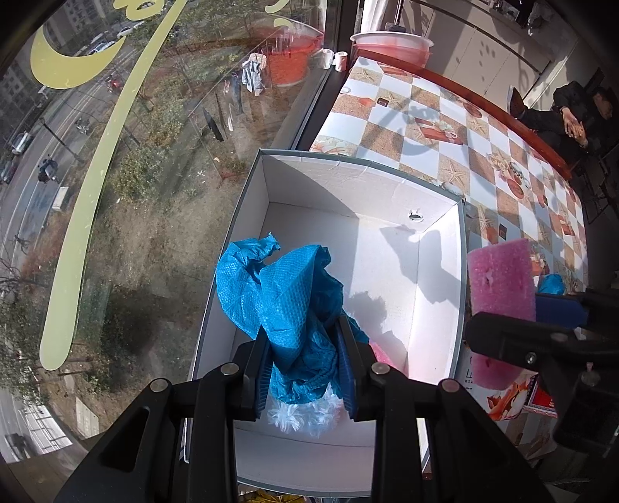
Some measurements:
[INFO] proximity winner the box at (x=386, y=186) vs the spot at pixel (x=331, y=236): the box at (x=386, y=186)
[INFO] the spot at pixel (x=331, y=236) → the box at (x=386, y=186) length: 0.091 m
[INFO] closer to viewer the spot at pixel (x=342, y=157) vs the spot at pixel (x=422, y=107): the spot at pixel (x=342, y=157)
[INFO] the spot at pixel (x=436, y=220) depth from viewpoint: 0.238 m
